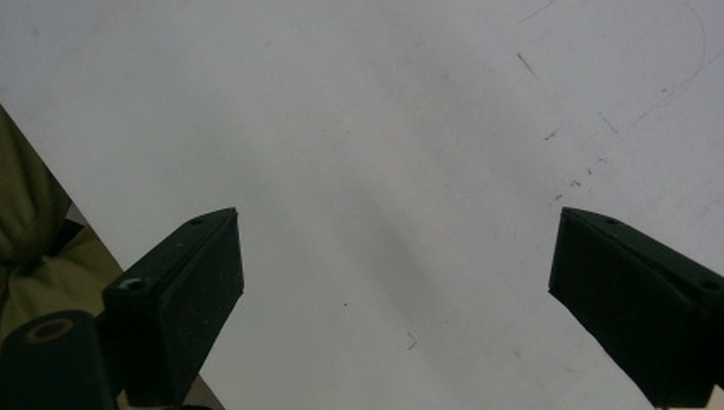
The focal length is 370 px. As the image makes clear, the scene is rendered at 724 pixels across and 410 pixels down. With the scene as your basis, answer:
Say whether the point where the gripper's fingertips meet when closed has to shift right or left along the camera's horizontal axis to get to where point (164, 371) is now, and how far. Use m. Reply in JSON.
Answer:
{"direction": "left", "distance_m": 0.043}

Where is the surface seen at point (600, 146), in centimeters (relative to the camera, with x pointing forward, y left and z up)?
(19.0, -12.3, 3.0)

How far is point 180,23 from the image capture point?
205mm

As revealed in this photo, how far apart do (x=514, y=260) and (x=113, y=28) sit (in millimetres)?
253

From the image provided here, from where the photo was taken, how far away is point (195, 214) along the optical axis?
20.0 centimetres

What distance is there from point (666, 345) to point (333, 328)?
0.497 feet

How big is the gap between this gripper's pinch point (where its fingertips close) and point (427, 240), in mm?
85

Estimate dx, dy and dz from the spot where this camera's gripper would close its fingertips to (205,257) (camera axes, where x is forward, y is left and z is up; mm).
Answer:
(-36, 41, -4)

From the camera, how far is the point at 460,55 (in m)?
0.20

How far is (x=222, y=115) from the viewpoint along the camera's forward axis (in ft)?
0.66

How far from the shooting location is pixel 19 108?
0.681ft

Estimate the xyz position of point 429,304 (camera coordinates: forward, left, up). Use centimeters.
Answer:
(19.1, -3.5, -5.2)

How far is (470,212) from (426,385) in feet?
0.30

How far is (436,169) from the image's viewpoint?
0.637ft

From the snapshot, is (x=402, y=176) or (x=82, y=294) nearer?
(x=402, y=176)

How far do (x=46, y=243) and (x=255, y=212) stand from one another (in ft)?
1.09

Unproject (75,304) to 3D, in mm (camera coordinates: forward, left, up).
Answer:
(317, 245, -86)

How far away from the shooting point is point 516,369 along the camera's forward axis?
0.616 ft

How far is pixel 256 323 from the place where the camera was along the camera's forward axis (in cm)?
19.6

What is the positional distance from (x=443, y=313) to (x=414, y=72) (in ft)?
0.42

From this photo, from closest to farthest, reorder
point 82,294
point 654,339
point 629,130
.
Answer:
point 654,339
point 629,130
point 82,294

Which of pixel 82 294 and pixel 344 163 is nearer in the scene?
pixel 344 163

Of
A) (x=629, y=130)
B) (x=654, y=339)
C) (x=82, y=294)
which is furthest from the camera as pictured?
(x=82, y=294)

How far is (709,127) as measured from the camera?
18.8cm

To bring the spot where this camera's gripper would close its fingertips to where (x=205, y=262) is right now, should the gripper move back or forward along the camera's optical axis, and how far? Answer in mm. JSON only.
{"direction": "back", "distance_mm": 36}

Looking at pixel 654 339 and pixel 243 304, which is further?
pixel 243 304

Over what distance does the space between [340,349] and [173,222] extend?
4.42 inches
